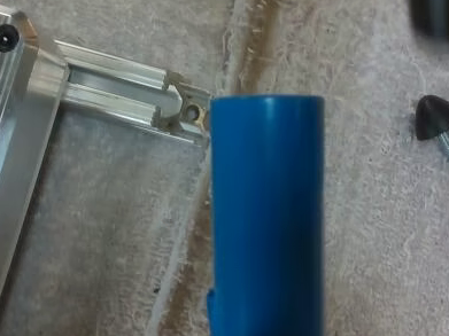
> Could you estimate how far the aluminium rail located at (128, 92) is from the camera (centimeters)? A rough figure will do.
29 cm.
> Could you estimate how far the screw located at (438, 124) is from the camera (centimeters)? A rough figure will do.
28 cm.
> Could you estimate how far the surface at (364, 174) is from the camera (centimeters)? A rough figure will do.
30 cm.
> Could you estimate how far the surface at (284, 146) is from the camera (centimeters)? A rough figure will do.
9 cm.
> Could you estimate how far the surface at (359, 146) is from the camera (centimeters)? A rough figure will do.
30 cm.
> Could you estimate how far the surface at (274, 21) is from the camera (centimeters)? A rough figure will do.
31 cm.
